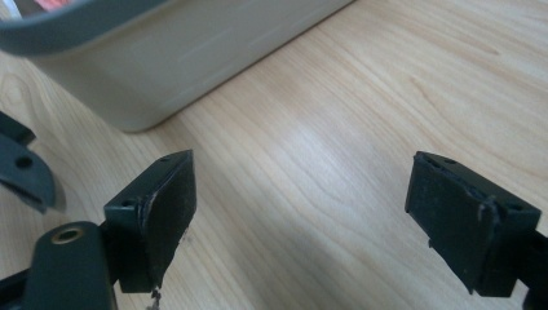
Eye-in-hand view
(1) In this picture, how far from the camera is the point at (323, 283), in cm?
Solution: Around 13.2 cm
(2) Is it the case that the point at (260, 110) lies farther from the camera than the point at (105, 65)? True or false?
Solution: True
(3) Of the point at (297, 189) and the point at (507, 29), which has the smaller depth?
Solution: The point at (297, 189)
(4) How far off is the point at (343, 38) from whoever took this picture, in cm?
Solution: Around 21.3 cm
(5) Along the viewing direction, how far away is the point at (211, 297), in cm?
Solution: Around 13.5 cm
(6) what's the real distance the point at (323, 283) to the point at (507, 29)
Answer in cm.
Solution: Around 21.8 cm
